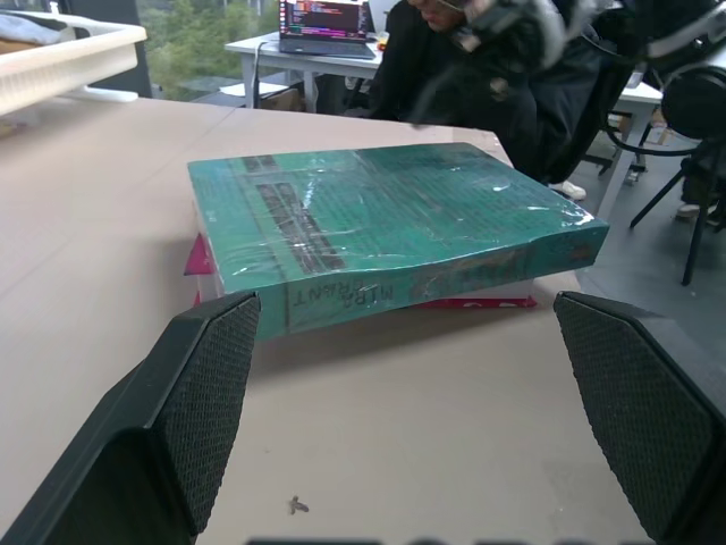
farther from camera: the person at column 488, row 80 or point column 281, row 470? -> The person at column 488, row 80
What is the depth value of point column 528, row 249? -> Approx. 270 mm
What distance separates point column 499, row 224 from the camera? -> Approx. 283 mm
